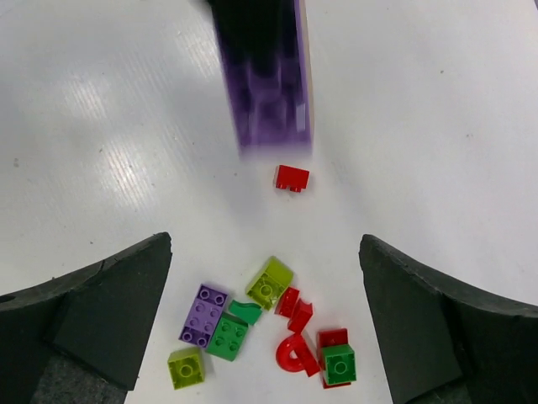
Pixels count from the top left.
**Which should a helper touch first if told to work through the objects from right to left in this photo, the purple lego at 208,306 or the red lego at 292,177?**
The red lego.

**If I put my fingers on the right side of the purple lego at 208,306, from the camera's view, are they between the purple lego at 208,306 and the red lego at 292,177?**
Yes.

